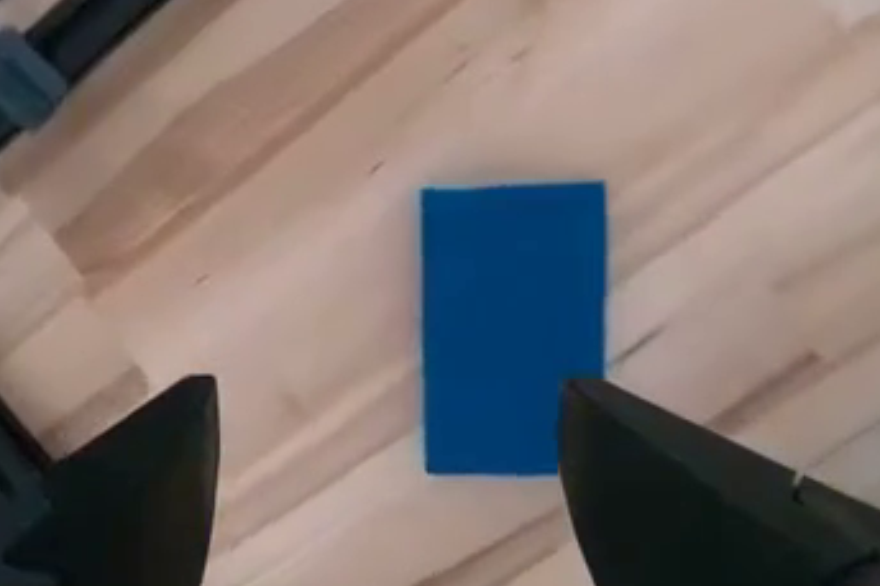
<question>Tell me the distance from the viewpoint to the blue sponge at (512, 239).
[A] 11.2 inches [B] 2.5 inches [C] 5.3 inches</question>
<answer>A</answer>
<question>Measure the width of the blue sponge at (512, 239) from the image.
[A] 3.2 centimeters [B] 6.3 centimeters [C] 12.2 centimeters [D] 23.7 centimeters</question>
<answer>B</answer>
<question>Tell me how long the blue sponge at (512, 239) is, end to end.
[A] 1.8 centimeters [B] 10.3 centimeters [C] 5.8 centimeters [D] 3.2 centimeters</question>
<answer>B</answer>
